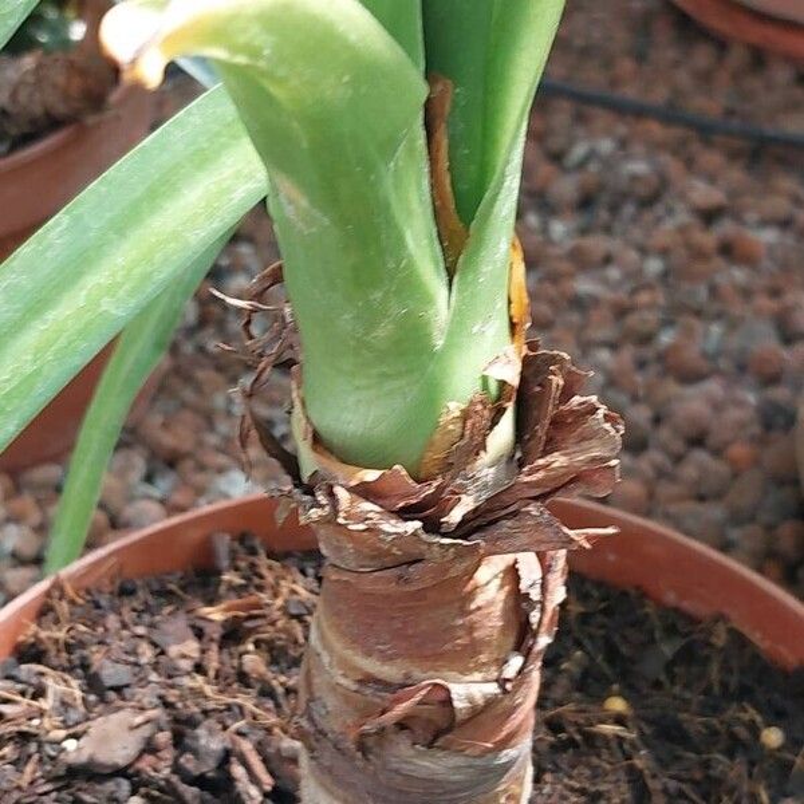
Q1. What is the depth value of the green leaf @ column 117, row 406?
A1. 0.473 m.

